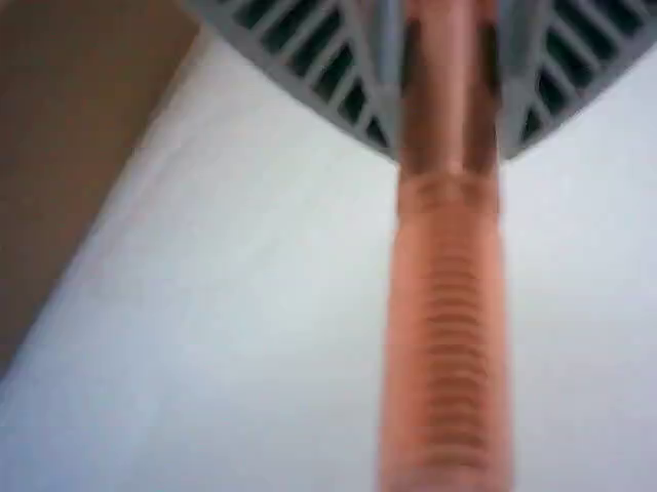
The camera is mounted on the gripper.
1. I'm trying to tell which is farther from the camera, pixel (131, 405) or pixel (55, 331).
pixel (131, 405)
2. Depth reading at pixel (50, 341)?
15.7 centimetres
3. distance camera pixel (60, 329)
15.5 centimetres
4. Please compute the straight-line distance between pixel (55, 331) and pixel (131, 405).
4.5 centimetres
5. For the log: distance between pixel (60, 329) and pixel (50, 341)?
0.6 centimetres
